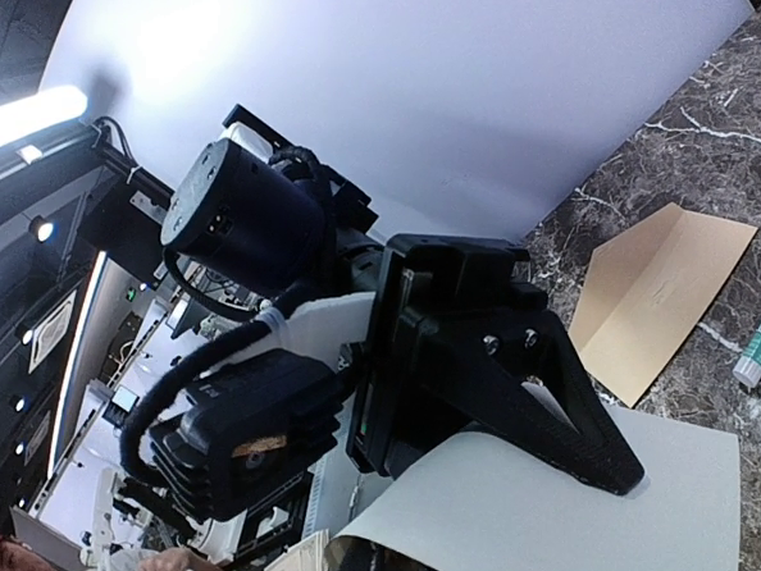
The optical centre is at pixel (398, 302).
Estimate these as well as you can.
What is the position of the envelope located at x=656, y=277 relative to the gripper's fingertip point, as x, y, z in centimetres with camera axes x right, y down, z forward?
27.3, -8.0, 31.6

